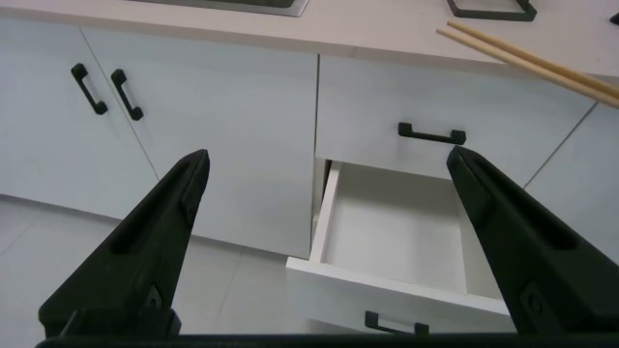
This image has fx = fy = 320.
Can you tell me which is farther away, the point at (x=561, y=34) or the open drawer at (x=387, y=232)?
the open drawer at (x=387, y=232)
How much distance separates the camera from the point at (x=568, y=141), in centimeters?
47 centimeters
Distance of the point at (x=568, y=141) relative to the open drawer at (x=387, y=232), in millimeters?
362 millimeters
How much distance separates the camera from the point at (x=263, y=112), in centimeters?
55 centimeters
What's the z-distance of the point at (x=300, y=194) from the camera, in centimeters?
70 centimeters
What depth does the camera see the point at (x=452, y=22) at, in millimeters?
463 millimeters
